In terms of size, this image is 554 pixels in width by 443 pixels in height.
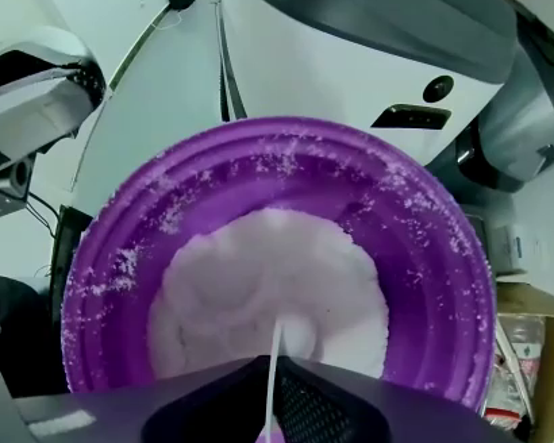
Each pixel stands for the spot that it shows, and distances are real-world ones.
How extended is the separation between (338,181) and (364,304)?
0.08 m

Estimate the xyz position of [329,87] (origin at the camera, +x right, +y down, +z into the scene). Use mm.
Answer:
(66, -176, 245)

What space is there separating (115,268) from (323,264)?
113mm

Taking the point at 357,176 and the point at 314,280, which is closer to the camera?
the point at 357,176

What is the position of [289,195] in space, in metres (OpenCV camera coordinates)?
(0.007, -0.015, 0.113)

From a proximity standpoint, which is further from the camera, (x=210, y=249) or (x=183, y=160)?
(x=210, y=249)

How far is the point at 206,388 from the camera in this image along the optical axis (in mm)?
56

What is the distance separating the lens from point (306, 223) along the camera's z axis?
0.419 feet

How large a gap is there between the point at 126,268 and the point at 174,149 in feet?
0.17

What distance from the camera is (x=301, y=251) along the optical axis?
127 millimetres

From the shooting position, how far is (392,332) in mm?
108

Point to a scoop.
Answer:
(273, 384)

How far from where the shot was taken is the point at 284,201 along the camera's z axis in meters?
0.12

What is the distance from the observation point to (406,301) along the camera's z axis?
100 millimetres

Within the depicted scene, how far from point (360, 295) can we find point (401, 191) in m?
0.08

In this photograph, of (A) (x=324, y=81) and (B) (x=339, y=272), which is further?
(A) (x=324, y=81)

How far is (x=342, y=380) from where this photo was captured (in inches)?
2.42

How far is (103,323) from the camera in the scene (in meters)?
0.06
